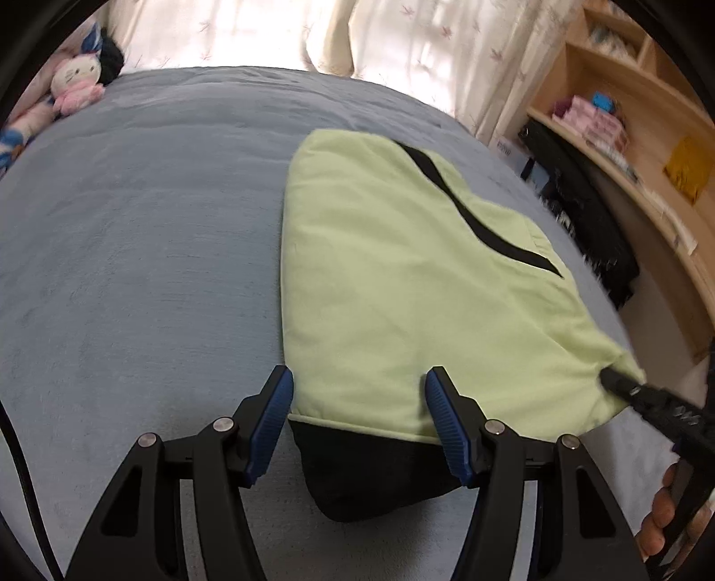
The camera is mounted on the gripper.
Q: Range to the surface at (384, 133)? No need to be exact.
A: 46 cm
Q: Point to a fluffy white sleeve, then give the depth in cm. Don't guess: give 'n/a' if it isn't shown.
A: n/a
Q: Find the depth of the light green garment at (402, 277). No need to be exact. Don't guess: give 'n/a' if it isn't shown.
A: 16 cm
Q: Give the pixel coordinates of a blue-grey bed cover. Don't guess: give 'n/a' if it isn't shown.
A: (134, 245)
